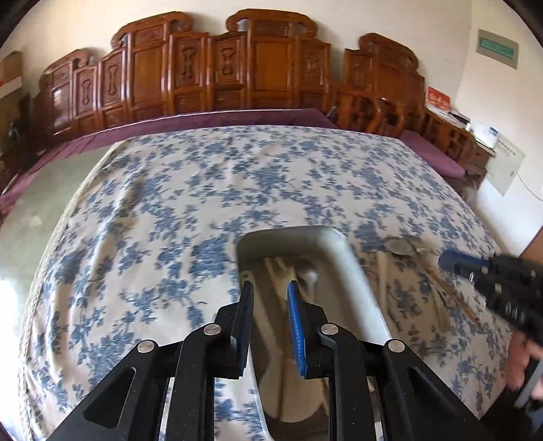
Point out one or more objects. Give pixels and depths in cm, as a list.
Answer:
- metal tray (347, 261): 23.1 cm
- purple underlay (235, 117): 99.7 cm

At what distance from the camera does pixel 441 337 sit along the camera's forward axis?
0.634 feet

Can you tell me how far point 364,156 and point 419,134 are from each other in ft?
4.08

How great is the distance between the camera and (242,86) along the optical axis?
1.06 metres

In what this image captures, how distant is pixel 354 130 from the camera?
0.92 meters

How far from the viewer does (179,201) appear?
342 millimetres

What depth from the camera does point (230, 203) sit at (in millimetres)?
346

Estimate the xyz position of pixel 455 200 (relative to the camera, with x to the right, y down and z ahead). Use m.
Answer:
(0.505, -0.064, 0.447)

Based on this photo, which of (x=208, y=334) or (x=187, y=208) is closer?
(x=208, y=334)

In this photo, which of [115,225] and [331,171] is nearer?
[115,225]

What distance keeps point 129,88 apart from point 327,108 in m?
1.18

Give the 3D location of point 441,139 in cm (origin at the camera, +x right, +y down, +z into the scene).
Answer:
(115.7, -57.3, 109.3)

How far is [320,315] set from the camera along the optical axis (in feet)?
0.30

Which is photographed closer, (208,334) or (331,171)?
(208,334)

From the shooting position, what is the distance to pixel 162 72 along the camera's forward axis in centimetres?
92.2

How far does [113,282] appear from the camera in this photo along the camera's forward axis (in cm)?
22.3

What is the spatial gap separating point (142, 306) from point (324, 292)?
215 mm

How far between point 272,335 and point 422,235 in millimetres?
323
